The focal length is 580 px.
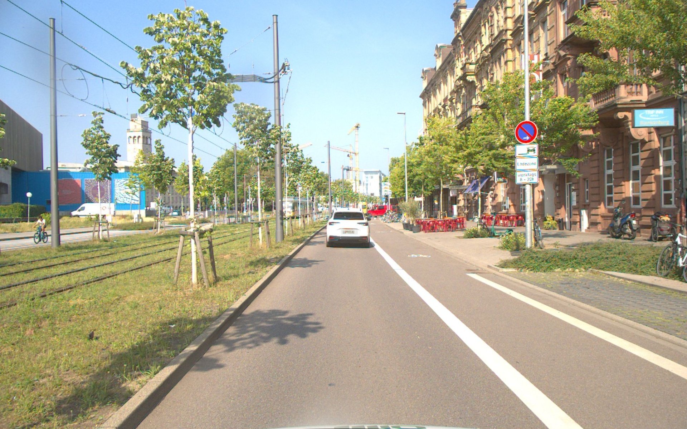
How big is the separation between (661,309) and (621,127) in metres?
17.7

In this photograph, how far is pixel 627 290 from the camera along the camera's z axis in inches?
420

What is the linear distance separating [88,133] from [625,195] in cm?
2614

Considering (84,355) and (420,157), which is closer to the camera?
(84,355)

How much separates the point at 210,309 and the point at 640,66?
31.1 ft

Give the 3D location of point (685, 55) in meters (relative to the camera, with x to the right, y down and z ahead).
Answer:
(6.55, -2.88, 11.24)

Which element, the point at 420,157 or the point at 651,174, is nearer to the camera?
the point at 651,174

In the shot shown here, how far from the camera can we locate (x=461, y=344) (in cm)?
669

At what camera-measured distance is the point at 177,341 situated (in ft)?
20.8

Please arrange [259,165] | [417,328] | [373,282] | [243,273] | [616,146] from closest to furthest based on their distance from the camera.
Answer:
[417,328] < [373,282] < [243,273] < [259,165] < [616,146]

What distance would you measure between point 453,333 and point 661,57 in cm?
758

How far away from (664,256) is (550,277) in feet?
7.70

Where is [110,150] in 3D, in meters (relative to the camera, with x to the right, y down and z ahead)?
(-12.59, -3.06, 30.52)

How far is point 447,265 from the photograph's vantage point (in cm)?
1650

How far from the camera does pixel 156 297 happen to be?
987cm

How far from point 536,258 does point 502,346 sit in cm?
875

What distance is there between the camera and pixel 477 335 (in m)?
7.16

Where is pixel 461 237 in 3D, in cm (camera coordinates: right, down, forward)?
(544, 122, 2788)

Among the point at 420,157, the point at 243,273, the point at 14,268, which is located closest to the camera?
the point at 243,273

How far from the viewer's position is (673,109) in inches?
790

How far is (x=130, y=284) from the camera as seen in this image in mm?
12035

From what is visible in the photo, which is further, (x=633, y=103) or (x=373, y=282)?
(x=633, y=103)

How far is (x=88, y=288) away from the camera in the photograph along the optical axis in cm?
1177
